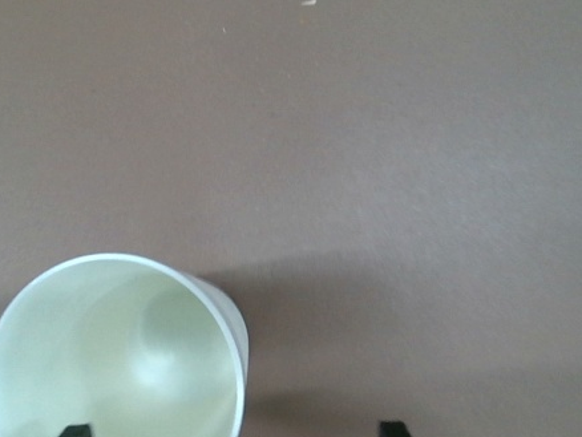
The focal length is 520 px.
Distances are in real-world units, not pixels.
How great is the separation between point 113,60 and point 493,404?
0.22 m

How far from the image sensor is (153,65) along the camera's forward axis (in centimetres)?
23.2

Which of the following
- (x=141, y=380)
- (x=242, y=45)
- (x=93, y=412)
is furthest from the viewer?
(x=242, y=45)

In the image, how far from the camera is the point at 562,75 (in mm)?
221

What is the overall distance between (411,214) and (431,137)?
3.4 centimetres

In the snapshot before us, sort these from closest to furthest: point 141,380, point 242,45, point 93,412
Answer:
point 93,412 < point 141,380 < point 242,45

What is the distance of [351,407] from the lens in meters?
0.21

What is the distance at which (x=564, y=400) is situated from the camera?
0.21 meters

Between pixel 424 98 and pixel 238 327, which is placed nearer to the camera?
pixel 238 327

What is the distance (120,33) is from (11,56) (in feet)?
0.17

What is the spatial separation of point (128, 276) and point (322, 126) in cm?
10.3

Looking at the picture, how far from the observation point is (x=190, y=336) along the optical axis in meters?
0.22

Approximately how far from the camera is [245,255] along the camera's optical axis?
0.22 m

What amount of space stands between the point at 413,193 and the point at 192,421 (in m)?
0.13

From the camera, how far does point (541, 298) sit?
0.701 ft

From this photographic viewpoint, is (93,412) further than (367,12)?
No

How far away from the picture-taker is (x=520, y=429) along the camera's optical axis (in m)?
0.21

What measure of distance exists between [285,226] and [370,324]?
55 mm

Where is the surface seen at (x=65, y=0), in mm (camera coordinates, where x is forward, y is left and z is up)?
(237, 104, 101)

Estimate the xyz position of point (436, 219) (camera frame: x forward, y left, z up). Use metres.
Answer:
(0.219, -0.061, -0.001)

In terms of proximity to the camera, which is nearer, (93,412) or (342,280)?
(93,412)

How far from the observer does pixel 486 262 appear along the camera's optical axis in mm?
216

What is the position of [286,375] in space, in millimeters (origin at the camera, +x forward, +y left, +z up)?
(218, 2, -67)
